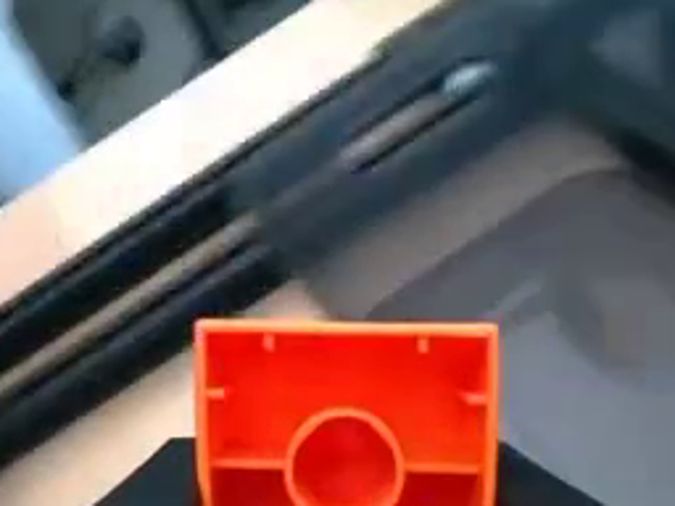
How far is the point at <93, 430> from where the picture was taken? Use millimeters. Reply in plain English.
Relative to the camera, the point at <93, 430> sits at a depth of 340 millimetres.
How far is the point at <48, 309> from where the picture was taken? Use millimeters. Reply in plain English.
Relative to the camera, the point at <48, 309> sits at a depth of 370 millimetres.
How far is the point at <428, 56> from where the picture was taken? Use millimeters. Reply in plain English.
Relative to the camera, the point at <428, 56> sits at a depth of 388 millimetres.
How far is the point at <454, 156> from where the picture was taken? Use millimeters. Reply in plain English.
Relative to the camera, the point at <454, 156> sits at a depth of 363 millimetres.
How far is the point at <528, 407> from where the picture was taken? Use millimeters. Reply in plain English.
Relative to the camera, the point at <528, 407> sits at a depth of 277 millimetres.
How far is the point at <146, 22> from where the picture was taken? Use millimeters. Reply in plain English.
Relative to the camera, the point at <146, 22> sits at a depth of 2533 millimetres.
